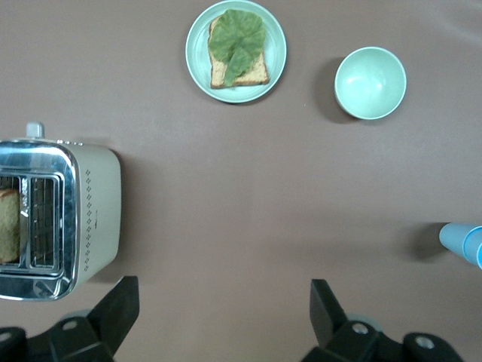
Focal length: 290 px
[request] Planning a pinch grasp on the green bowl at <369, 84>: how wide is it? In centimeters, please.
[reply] I'd estimate 13 centimeters.
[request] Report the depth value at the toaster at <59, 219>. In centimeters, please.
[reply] 44 centimeters from the camera.
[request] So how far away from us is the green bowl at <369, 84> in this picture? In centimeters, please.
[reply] Around 59 centimeters.
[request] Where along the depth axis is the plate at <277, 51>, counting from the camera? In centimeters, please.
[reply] 59 centimeters from the camera.
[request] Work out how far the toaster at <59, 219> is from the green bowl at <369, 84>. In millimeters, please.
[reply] About 613 millimeters.
